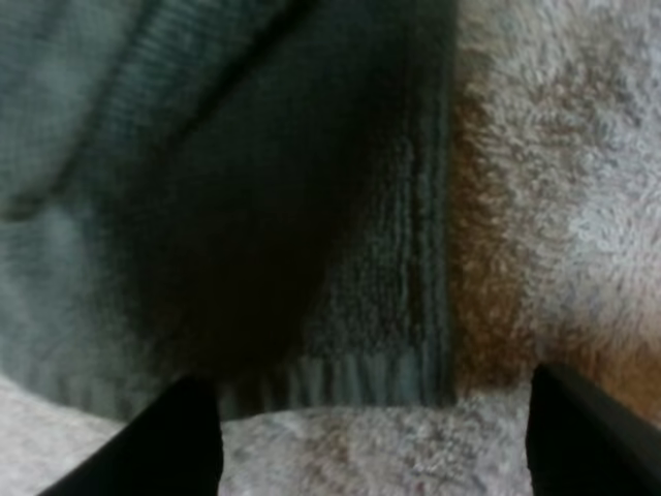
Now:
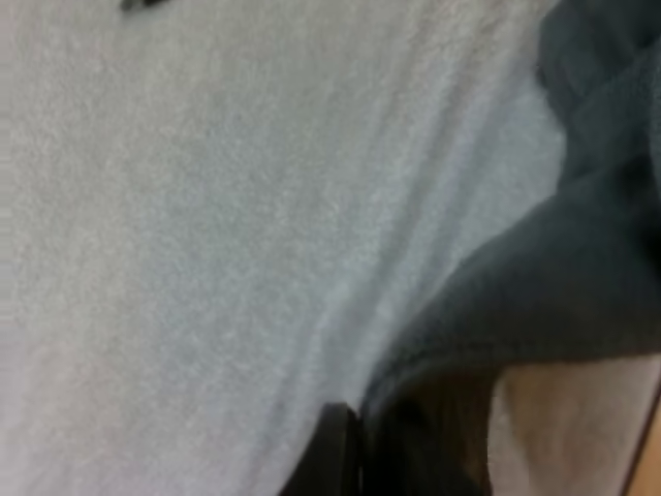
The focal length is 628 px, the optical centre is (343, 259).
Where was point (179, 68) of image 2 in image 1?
out of view
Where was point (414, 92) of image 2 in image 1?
out of view
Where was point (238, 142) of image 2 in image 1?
out of view
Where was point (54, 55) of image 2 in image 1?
out of view
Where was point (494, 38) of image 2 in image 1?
out of view
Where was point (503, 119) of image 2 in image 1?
out of view
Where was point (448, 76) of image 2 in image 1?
out of view
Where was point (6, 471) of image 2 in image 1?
out of view
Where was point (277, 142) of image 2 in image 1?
out of view
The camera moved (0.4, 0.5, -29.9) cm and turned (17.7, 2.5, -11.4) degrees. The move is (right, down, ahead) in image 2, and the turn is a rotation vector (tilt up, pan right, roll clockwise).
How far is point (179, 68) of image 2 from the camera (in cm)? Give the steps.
Same point in image 1: out of view, so can't triangulate
Depth by eye: about 47.6 cm
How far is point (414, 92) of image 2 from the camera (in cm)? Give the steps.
Same point in image 1: out of view, so can't triangulate
Depth by eye: about 42.3 cm
